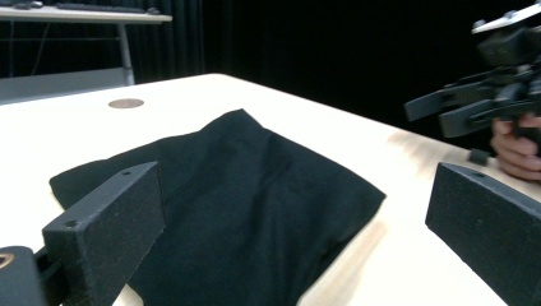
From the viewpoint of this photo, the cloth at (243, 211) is 18.6 centimetres away.
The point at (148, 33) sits 215.4 centimetres from the camera.
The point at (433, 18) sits 96.7 centimetres from the camera.
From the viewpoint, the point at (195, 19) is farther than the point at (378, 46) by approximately 113.8 centimetres.
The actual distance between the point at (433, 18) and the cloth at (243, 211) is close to 110.6 centimetres.
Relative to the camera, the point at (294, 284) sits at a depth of 14.0 centimetres.
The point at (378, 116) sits 120.9 centimetres from the camera.
